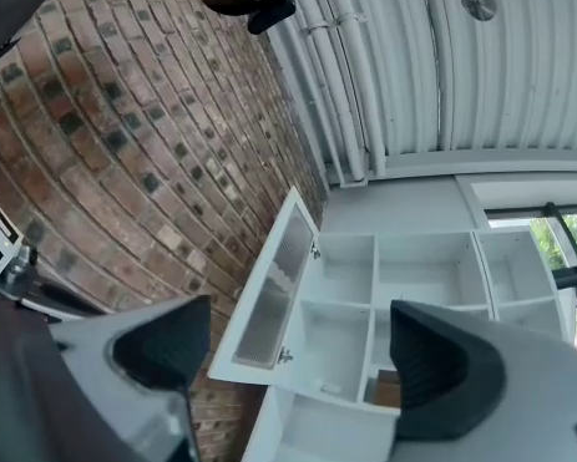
**Tell me the distance from the camera to point x=338, y=143.**
roughly 1407 millimetres

**Tell me the distance from the camera to point x=302, y=218.**
roughly 747 millimetres

**Tell me the distance from the camera to point x=339, y=227.**
roughly 1286 millimetres

**Tell me the distance from the camera to point x=290, y=131.**
roughly 928 millimetres

**Tell me the distance from the camera to point x=274, y=35.**
roughly 707 millimetres

**Tell me the distance from the camera to point x=246, y=229.**
roughly 663 millimetres

**Tell me how far into the scene point x=237, y=324 sits, measured from the camera.**
roughly 450 millimetres

